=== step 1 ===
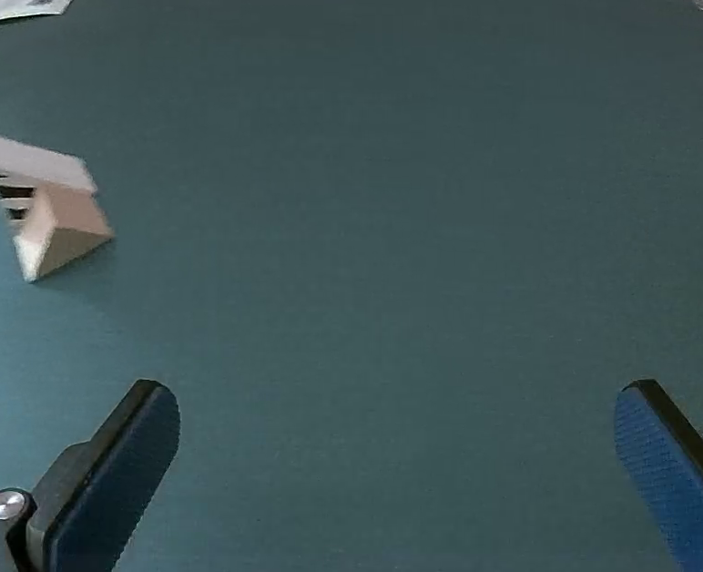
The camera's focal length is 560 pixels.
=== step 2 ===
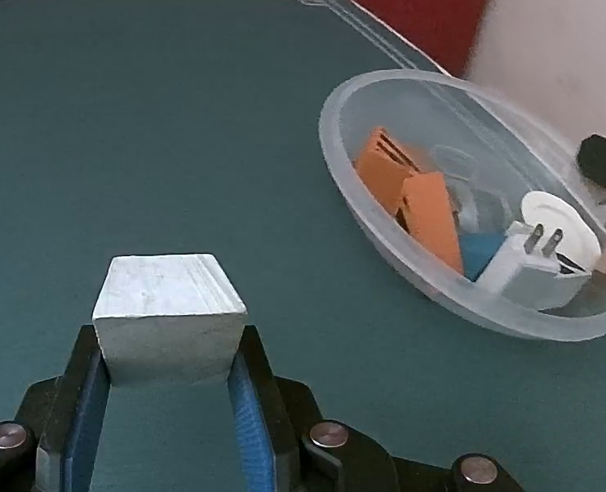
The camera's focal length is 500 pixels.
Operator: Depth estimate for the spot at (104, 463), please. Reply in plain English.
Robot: Close to 161 millimeters.
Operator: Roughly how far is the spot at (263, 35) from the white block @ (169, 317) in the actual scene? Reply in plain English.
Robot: About 367 millimeters apart.
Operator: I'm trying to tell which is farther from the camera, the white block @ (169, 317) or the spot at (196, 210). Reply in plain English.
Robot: The spot at (196, 210), I'd say.
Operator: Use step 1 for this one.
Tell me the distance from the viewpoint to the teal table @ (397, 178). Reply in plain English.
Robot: It's about 217 millimeters away.
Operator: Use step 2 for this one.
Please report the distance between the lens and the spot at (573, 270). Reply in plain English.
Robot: Looks like 246 millimeters.
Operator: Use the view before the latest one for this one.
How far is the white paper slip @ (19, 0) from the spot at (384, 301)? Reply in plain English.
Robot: Just about 406 millimeters.
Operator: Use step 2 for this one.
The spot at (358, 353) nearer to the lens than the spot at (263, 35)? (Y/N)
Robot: Y.
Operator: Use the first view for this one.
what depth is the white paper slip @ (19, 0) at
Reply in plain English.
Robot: The camera is 357 millimeters from the white paper slip @ (19, 0).
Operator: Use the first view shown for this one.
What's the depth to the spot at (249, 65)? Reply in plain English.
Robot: Looks like 277 millimeters.
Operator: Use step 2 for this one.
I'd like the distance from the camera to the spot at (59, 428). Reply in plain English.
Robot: It's 72 millimeters away.
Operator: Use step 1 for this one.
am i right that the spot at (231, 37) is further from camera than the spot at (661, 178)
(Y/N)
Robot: Y.
